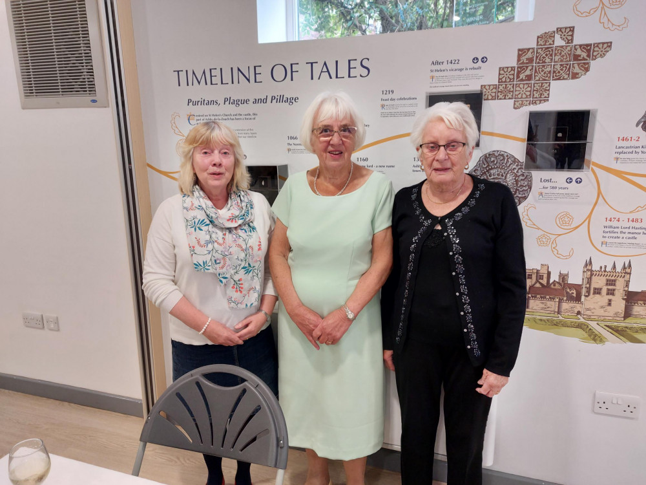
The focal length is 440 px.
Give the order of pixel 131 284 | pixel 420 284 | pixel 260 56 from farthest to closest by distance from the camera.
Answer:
pixel 131 284
pixel 260 56
pixel 420 284

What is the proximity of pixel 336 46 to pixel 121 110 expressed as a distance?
46.0 inches

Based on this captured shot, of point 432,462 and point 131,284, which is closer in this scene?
point 432,462

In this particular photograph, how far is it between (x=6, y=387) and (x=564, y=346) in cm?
344

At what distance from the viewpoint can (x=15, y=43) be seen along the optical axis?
2.38 metres

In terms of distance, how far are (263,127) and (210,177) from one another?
0.54m

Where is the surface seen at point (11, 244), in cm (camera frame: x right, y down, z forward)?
(-194, 1, 273)

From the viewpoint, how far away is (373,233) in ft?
5.63

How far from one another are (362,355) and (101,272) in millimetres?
1687

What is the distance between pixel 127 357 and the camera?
8.76 feet

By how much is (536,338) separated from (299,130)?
141cm

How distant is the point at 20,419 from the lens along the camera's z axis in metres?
2.67

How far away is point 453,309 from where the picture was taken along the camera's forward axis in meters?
1.56

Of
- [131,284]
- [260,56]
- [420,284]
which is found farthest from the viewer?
[131,284]

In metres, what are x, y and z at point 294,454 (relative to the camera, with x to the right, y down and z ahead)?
(-0.15, 1.14, 2.37)

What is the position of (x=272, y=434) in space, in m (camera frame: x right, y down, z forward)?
(-0.14, 0.54, 1.24)

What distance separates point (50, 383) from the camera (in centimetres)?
289

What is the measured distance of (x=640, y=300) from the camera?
5.77 feet

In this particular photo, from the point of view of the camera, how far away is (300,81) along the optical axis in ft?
6.59

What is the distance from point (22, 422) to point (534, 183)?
3095 millimetres

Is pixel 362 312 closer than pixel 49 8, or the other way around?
pixel 362 312

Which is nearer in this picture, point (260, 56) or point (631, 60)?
point (631, 60)

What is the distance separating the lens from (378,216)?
170cm
